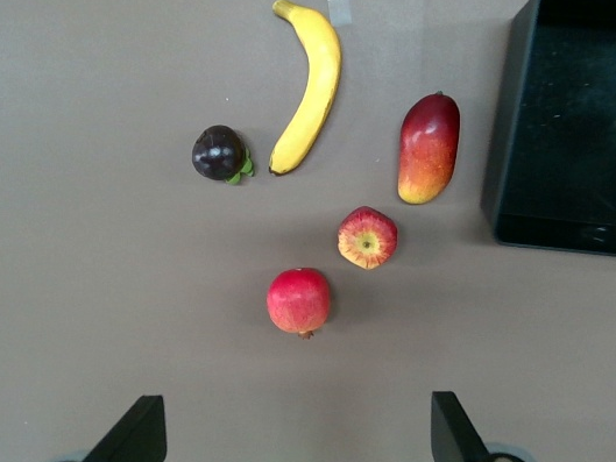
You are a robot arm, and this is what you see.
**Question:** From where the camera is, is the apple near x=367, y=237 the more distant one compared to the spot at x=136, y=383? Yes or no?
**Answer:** No.

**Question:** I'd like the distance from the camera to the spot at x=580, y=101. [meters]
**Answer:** 0.489 meters.

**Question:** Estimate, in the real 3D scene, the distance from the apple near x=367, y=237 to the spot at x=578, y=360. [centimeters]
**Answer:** 32.9 centimeters.

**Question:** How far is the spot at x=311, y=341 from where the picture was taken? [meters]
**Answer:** 0.604 meters.

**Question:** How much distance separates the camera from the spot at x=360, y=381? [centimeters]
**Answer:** 60.9 centimeters.

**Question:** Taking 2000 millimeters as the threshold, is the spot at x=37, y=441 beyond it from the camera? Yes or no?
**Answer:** No.

